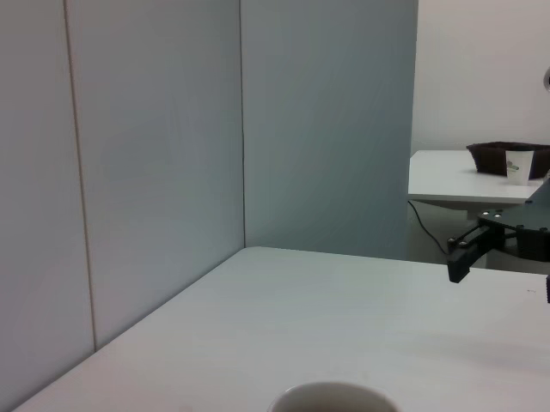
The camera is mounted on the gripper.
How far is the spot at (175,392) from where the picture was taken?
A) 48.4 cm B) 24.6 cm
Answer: A)
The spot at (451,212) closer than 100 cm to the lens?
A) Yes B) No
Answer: B)
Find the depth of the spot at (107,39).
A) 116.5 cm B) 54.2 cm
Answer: B)
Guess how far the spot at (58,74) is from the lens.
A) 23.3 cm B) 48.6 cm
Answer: B)
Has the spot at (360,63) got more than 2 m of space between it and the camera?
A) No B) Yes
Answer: A)
